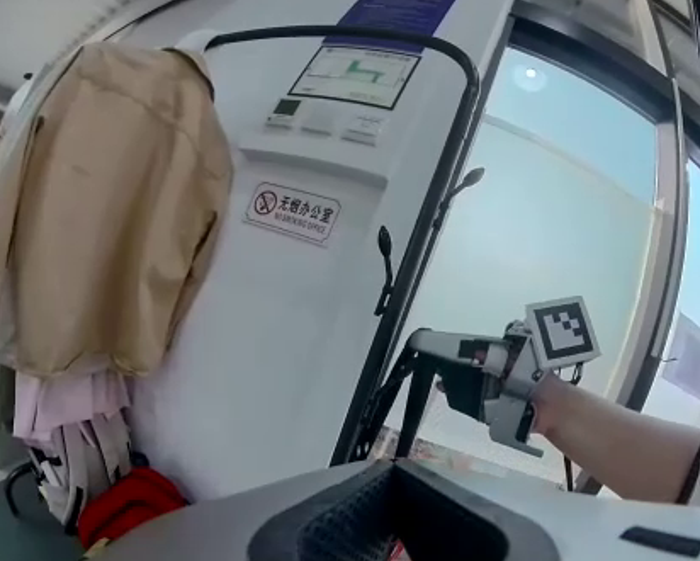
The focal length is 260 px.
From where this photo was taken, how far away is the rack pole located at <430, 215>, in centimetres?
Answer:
34.1 cm
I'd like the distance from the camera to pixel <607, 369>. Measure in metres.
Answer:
0.659 m
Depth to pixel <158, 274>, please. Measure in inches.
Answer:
22.3 in
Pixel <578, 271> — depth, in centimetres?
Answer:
75.2 cm
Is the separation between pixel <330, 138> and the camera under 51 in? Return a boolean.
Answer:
true
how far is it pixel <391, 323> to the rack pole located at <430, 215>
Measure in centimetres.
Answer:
15.8 cm
